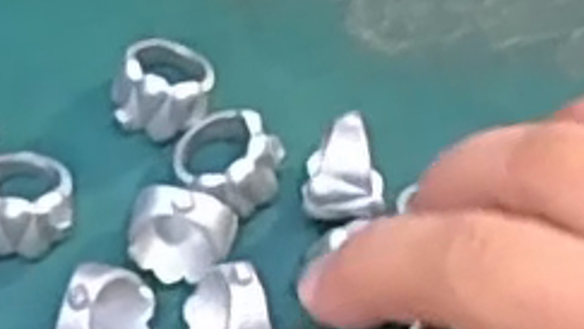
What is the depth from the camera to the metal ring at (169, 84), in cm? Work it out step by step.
Edges: (111, 86), (214, 86)
Real size across the view ≈ 2.3 cm
Size in the image = 214 - 111 = 103 px
Focal length ≈ 1380 px
Distance = focal length × real size / size in the image = 1380 × 2.3 / 103 = 30.8 cm
